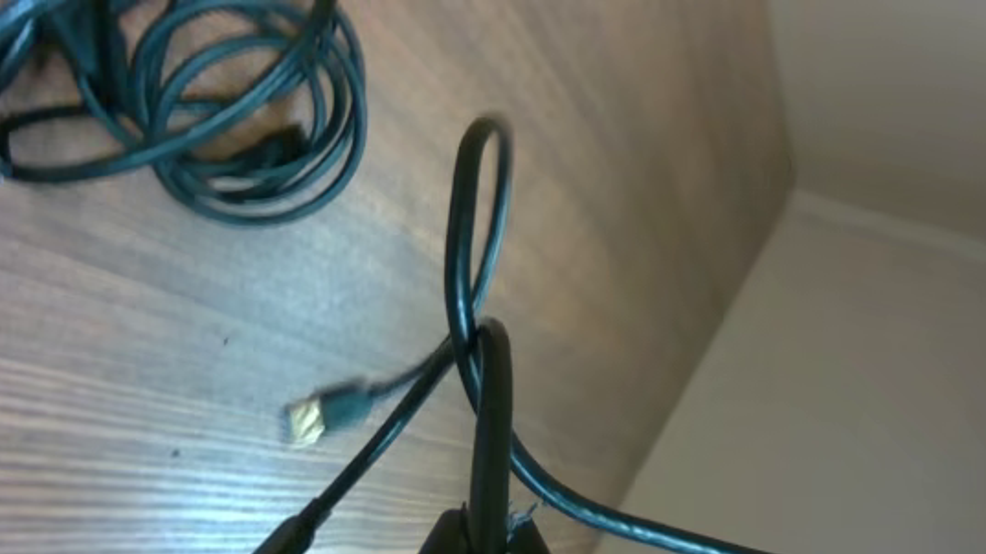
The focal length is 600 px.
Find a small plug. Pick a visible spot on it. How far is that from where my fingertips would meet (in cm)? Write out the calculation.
Where the fingertips would meet: at (484, 542), depth ≈ 9.5 cm
Small plug: at (338, 406), depth ≈ 38.3 cm
Forward = object depth - fingertip depth = 38.3 - 9.5 = 28.8 cm
Right of the fingertips ≈ -9.6 cm
Down from the fingertips ≈ 1.4 cm
Distance = √(forward² + right² + down²) = √(28.8² + (-9.6)² + 1.4²) = 30.4 cm
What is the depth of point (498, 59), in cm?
36.2
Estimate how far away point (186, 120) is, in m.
0.250
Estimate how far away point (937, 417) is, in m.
0.739
